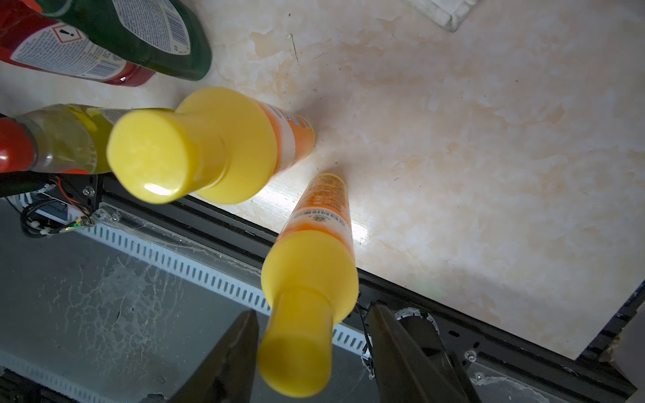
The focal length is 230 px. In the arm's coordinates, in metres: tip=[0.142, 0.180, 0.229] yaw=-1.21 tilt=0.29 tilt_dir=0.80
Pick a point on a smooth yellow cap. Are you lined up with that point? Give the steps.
Smooth yellow cap: pixel (294, 351)
Spot straight below the gripper: (315, 322)
Error right in the picture ≈ -0.006 m
Error up in the picture ≈ 0.002 m
Picture right, in the arm's axes = (cos(yaw), sin(yaw)) = (cos(-1.21), sin(-1.21)) = (0.353, -0.936)
Picture up, in the arm's axes = (-sin(yaw), cos(yaw)) = (0.936, 0.353)
Move = error right × picture right + error up × picture up = -0.006 × (0.353, -0.936) + 0.002 × (0.936, 0.353) = (0.000, 0.006) m
Goal = tip + move = (0.142, 0.180) + (0.000, 0.006) = (0.142, 0.186) m
Length of the move = √(0.000² + 0.006²) = 0.006 m
Lined up (within 0.02 m)? 0.006 < 0.02, so yes
